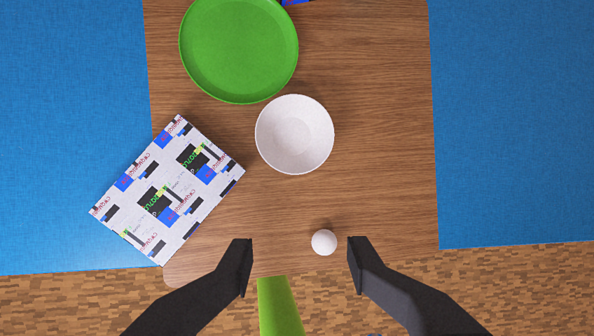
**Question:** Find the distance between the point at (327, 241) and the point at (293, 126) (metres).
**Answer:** 0.18

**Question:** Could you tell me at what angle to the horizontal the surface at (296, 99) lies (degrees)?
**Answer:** 57

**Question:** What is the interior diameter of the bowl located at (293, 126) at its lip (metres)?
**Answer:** 0.11

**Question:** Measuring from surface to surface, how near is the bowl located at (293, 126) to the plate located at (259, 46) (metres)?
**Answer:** 0.02

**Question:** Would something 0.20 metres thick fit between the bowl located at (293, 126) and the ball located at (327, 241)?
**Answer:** No

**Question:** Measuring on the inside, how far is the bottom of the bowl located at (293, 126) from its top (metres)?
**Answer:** 0.03

